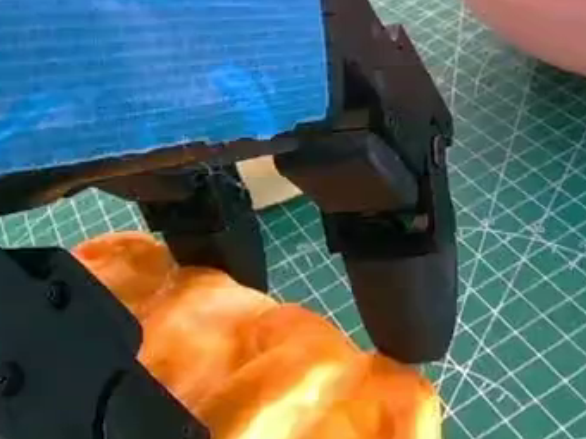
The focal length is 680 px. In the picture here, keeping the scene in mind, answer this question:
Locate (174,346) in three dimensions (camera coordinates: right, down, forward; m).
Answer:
(-0.025, 0.027, 0.143)

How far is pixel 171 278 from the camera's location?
0.493 feet

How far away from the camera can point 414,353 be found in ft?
0.446

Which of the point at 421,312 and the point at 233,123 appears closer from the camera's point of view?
the point at 233,123

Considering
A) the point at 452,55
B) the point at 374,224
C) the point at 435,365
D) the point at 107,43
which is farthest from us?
the point at 452,55

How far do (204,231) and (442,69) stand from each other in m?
0.172

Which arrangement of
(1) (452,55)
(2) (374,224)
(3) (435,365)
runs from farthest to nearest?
(1) (452,55)
(3) (435,365)
(2) (374,224)

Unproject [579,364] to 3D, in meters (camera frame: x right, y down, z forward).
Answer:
(0.075, 0.038, 0.171)

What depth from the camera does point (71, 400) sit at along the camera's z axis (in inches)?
3.27

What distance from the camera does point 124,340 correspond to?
91mm

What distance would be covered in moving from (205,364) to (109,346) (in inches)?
2.21

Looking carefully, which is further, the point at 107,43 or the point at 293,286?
the point at 293,286

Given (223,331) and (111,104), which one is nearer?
(111,104)

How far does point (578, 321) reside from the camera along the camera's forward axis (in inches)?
7.10

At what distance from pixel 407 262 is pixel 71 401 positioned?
0.198 ft

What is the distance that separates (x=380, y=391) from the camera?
0.140 metres

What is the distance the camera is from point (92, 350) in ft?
0.283

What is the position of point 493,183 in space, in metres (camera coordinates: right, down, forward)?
(0.068, -0.012, 0.226)

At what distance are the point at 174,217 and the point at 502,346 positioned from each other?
96 millimetres

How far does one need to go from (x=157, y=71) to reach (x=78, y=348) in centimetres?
3.9

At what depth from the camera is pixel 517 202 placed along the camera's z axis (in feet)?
0.714

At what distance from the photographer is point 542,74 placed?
264 millimetres

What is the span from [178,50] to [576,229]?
17.0 cm
